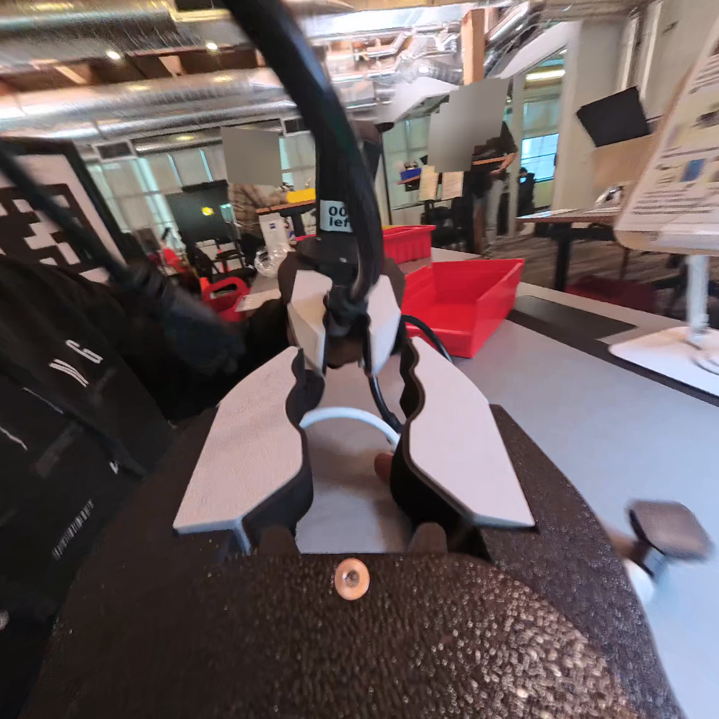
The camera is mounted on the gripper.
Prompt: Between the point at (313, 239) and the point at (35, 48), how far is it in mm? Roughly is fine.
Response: Looks like 4460 mm.

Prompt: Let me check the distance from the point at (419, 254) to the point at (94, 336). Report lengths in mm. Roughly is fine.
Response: Around 969 mm, point to point.

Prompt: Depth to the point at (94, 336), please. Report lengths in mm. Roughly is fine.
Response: About 345 mm.

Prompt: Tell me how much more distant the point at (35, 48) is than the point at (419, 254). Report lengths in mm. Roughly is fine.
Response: Depth difference is 1529 mm.

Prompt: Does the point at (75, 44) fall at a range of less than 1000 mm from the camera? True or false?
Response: False

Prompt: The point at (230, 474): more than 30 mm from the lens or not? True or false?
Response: True

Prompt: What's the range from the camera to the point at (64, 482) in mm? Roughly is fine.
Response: Around 245 mm.

